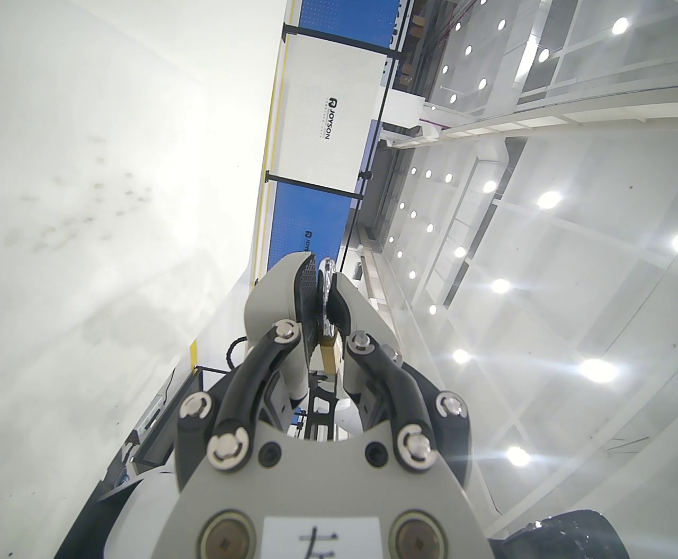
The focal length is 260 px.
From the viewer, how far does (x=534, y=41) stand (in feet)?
13.010

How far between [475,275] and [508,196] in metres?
1.612

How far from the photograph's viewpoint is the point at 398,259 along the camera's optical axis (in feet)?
25.338

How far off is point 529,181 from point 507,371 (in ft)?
10.909

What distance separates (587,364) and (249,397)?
472.1 cm

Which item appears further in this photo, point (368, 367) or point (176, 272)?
point (176, 272)

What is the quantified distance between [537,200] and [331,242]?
369.8cm

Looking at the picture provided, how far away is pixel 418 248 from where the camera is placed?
7.078m

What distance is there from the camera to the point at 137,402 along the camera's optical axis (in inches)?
11.94

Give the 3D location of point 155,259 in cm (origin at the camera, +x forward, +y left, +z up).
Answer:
(27.0, 18.9, 2.3)

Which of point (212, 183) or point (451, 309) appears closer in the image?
point (212, 183)

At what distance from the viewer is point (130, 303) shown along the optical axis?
24.6cm

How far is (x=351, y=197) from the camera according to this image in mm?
2936

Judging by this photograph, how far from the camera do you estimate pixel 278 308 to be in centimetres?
10.4

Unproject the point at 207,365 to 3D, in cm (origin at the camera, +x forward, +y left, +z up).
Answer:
(237.1, 116.2, -80.9)

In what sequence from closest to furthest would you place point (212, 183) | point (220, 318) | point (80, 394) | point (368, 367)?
point (368, 367) → point (80, 394) → point (212, 183) → point (220, 318)

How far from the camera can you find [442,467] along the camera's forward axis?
5.7 cm

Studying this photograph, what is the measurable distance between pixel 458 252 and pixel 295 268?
6.295 metres

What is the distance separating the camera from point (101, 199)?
179mm

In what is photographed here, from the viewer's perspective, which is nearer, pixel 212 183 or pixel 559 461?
pixel 212 183

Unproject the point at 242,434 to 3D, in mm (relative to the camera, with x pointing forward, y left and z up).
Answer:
(60, 21, -38)

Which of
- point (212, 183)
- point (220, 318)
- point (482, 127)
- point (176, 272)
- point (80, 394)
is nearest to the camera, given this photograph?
point (80, 394)

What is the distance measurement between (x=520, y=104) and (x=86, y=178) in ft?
20.637
